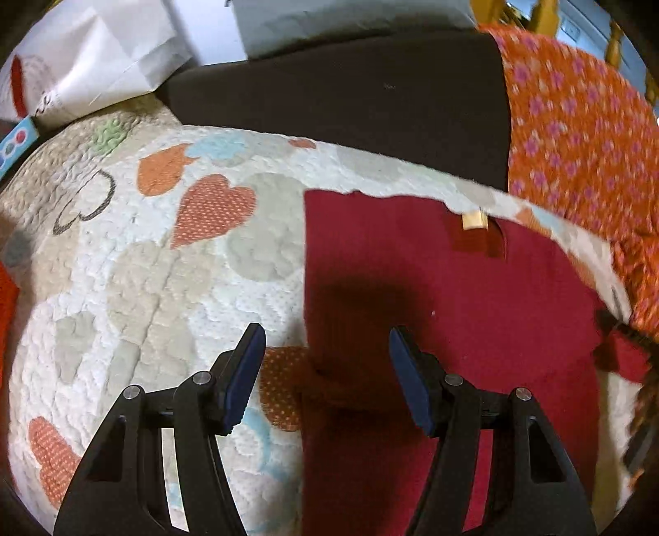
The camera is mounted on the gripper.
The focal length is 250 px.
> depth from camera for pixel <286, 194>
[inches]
10 inches
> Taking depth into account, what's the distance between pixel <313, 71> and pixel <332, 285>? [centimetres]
31 centimetres
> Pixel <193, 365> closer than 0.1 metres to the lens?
No
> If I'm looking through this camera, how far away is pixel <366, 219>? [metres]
0.23 metres
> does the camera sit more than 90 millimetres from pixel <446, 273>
Yes
